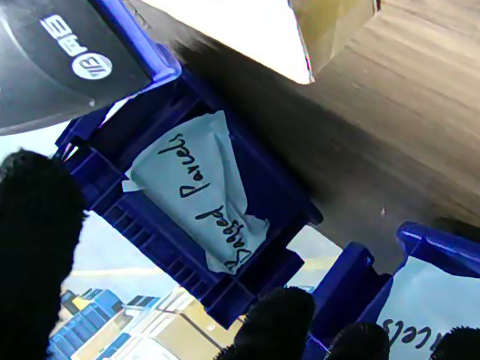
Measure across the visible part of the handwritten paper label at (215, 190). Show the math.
True span ≈ 12.3 cm
Edges: (159, 138), (265, 236)
Span in pixels = sqrt((265 - 159)^2 + (236 - 138)^2) = 144 px
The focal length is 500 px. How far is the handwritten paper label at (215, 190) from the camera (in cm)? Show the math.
Depth = focal length * true span / span in pixels = 500 * 12.3 / 144 = 42.7 cm
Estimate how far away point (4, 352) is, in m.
0.063
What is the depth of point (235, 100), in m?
0.410
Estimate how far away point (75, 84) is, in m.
0.150
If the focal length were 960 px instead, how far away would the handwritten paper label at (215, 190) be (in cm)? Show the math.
Depth = focal length * true span / span in pixels = 960 * 12.3 / 144 = 82.0 cm
